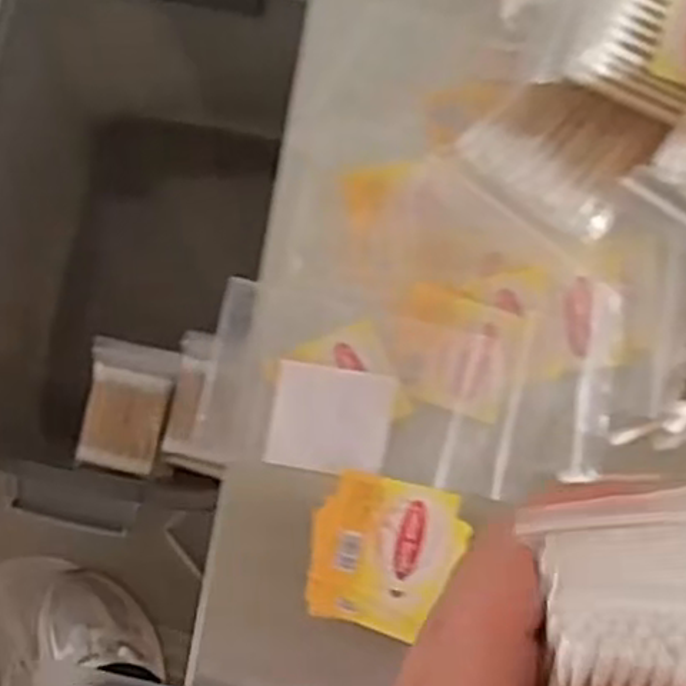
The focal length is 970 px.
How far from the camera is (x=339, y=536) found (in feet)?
1.166

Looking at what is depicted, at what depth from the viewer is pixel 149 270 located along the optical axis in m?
0.986

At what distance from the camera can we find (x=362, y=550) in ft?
1.163

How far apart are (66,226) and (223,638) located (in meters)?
0.571

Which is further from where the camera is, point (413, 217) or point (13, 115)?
point (13, 115)

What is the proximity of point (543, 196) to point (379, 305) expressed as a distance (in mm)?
66

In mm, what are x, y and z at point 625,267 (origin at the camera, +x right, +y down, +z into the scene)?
(95, -24, 362)

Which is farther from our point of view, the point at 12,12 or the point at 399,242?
the point at 12,12

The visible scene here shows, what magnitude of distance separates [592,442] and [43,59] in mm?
553

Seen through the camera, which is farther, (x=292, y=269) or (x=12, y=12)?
(x=12, y=12)

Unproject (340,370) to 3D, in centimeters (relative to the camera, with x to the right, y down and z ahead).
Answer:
(-0.1, 1.1, 36.8)

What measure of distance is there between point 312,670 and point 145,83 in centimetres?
63.7

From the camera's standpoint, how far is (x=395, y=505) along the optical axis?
0.358 metres

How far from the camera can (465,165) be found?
36.6cm

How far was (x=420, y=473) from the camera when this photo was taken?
0.363 m

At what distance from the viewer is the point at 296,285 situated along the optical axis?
1.225 ft

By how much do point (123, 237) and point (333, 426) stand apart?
2.137ft

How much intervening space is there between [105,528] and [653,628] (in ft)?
1.617

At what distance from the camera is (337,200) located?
0.378 m

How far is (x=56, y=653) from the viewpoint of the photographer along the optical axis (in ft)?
2.402

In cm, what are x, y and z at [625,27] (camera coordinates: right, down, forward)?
(8.5, -9.6, 34.1)
